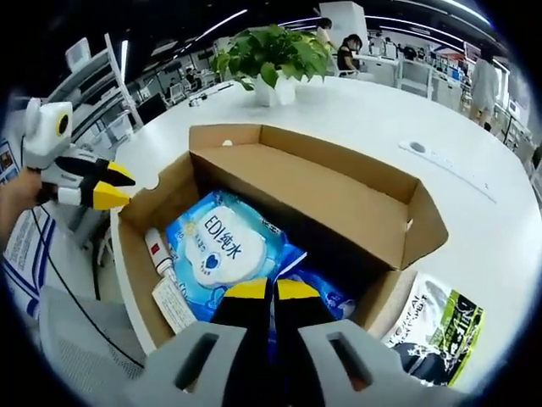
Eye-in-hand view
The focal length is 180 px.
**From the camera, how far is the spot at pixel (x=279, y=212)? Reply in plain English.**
Looking through the camera, the spot at pixel (x=279, y=212) is about 6.0 in away.

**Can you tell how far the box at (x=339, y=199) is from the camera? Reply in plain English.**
The box at (x=339, y=199) has a depth from the camera of 6.4 in.

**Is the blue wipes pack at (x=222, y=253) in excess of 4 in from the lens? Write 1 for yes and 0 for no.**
1

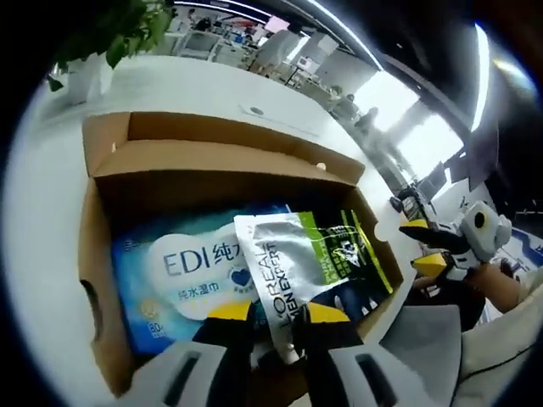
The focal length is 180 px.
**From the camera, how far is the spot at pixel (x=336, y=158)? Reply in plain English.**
Looking through the camera, the spot at pixel (x=336, y=158) is about 10.6 in away.

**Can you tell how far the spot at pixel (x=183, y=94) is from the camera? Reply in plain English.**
The spot at pixel (x=183, y=94) has a depth from the camera of 11.8 in.

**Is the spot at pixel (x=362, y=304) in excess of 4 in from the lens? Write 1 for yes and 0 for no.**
1

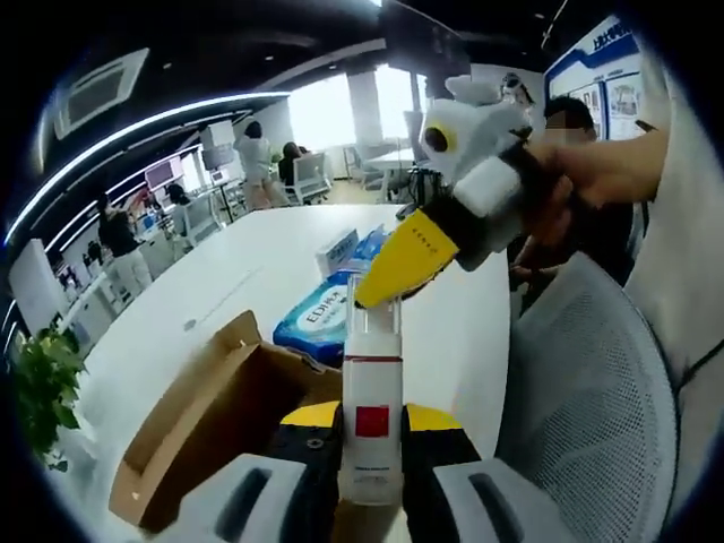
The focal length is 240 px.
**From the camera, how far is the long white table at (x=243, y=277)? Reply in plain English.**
Looking through the camera, the long white table at (x=243, y=277) is about 21.2 in away.

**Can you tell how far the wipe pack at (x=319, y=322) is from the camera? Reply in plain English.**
The wipe pack at (x=319, y=322) has a depth from the camera of 12.7 in.

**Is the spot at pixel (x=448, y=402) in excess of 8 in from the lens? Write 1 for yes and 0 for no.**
1

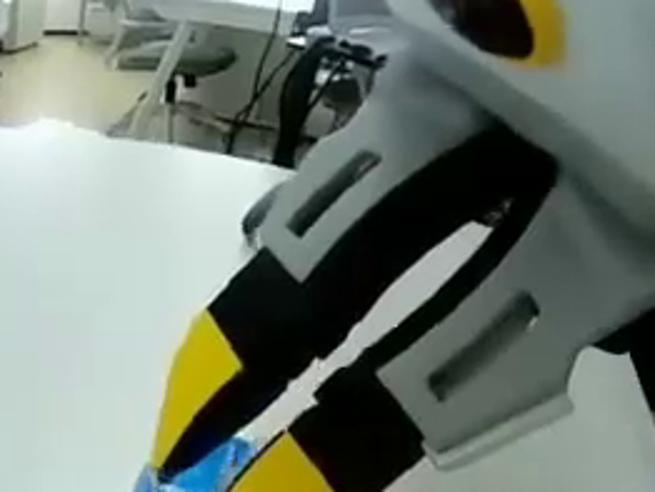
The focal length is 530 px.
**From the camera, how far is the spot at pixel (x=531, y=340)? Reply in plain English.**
Looking through the camera, the spot at pixel (x=531, y=340) is about 3.5 in away.

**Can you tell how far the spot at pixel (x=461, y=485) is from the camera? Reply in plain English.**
The spot at pixel (x=461, y=485) has a depth from the camera of 9.2 in.

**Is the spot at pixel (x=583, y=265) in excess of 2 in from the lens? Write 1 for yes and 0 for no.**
1

